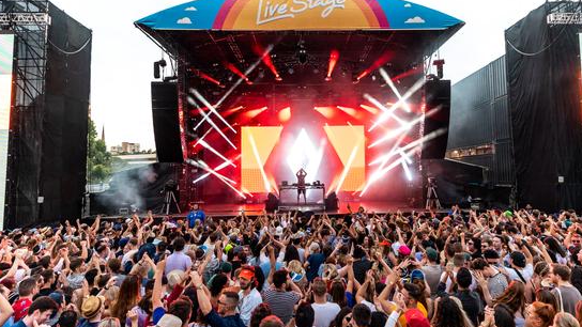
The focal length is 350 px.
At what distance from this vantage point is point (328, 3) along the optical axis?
40.6 feet

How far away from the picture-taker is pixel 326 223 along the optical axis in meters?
8.39

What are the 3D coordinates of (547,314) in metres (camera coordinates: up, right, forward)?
(-1.10, 1.86, 2.51)

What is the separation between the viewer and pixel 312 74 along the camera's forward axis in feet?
56.5

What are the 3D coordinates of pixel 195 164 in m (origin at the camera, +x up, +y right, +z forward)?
(-0.03, -4.48, 16.72)

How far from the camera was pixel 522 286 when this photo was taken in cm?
301

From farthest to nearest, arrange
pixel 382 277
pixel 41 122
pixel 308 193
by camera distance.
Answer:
pixel 308 193 > pixel 41 122 > pixel 382 277

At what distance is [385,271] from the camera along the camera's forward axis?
410 cm

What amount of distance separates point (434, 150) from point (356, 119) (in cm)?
561

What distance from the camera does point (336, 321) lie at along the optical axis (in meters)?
2.86

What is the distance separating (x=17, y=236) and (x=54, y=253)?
2312mm

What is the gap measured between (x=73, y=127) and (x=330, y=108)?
1241 centimetres

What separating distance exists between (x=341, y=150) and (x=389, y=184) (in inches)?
135

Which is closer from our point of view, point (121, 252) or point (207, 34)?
point (121, 252)

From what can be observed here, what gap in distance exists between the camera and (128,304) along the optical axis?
3040 mm

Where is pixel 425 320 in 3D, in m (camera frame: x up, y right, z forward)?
(-1.02, 0.88, 2.27)

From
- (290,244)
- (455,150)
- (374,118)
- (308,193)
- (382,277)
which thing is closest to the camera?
(382,277)

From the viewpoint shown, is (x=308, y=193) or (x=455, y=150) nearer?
(x=308, y=193)

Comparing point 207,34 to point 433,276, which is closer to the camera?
point 433,276

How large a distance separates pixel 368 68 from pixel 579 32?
8353 mm

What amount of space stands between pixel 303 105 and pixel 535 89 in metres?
10.8

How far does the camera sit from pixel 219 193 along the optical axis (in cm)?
2025

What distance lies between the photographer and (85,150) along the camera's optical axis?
15.4 m
